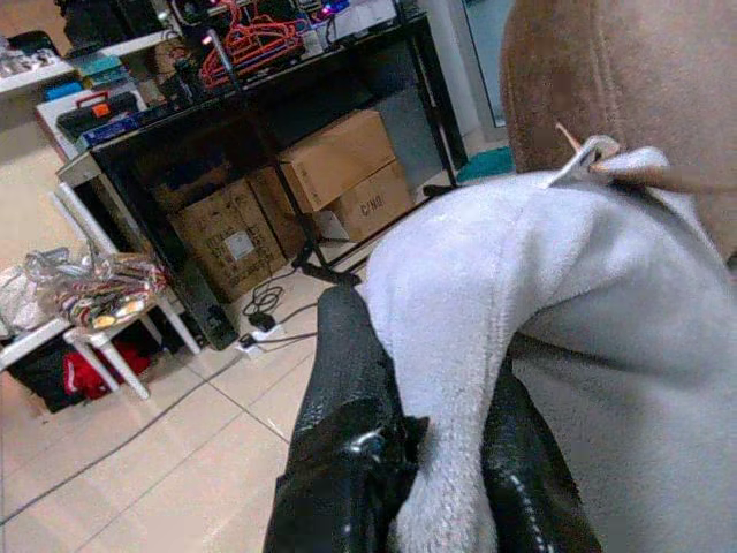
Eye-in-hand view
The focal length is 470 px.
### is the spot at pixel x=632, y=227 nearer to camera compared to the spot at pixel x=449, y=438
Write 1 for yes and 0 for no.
0

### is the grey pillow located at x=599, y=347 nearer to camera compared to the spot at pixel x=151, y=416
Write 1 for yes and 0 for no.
1

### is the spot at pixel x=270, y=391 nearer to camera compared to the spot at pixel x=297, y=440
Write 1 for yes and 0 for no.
0

